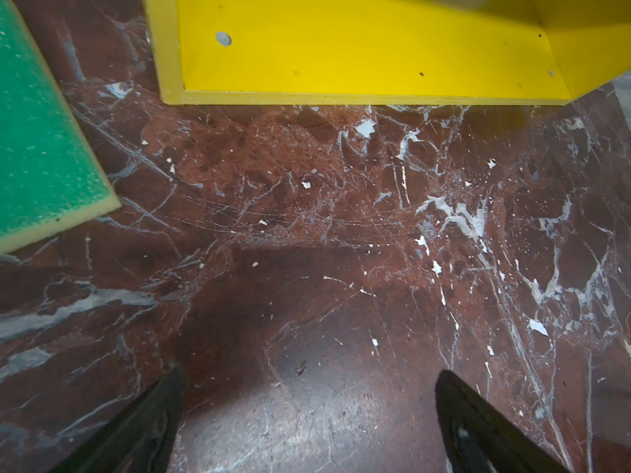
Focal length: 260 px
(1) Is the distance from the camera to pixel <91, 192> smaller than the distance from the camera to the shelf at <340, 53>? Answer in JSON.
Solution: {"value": true}
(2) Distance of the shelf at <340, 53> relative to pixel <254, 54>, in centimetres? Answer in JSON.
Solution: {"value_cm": 7.3}
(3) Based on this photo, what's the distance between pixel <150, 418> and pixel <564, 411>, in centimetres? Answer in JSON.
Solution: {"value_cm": 34.5}
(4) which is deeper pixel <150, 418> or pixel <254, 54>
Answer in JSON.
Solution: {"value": "pixel <254, 54>"}
